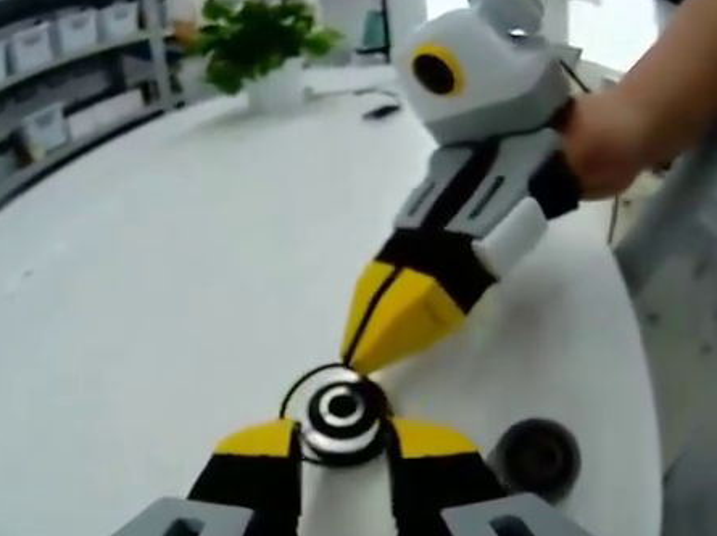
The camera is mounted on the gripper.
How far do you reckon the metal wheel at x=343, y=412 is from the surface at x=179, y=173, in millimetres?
About 455 millimetres.
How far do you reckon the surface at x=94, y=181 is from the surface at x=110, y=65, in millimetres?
About 2283 millimetres.
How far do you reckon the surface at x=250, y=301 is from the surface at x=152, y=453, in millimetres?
About 119 millimetres.
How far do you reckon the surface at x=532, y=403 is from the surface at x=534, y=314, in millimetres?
About 66 millimetres.
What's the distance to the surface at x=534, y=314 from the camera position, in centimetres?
About 19.9 centimetres.
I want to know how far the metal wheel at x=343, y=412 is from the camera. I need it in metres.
About 0.138 metres.
